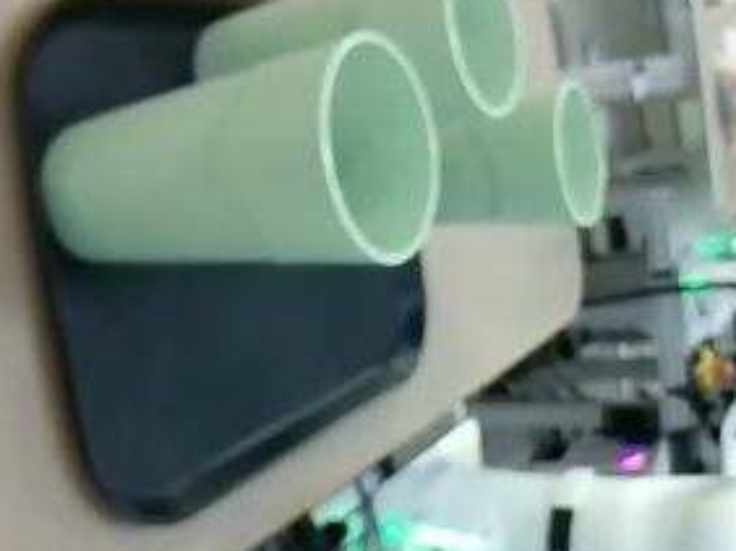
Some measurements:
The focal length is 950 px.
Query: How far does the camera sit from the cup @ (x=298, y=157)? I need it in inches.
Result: 12.6 in
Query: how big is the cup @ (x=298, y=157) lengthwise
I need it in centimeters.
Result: 16.9 cm
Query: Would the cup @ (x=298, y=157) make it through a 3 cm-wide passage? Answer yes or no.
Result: no
